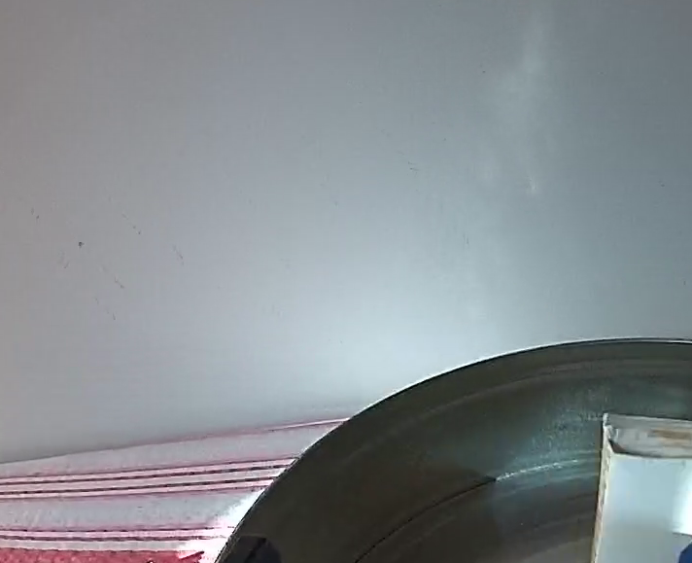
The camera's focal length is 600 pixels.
- the surface at x=335, y=229 camera depth: 32.0 centimeters.
- the surface at x=281, y=130 depth (from camera): 30.6 centimeters.
- viewer distance to the surface at x=509, y=1: 27.0 centimeters.
- the surface at x=610, y=551 distance to camera: 14.3 centimeters.
- nearest to cam (the surface at x=104, y=342|the surface at x=341, y=87): The surface at x=341, y=87.
- camera-to-surface at x=195, y=49 distance: 29.6 centimeters.
- the surface at x=281, y=130 → the surface at x=341, y=87 length: 3.8 centimeters.
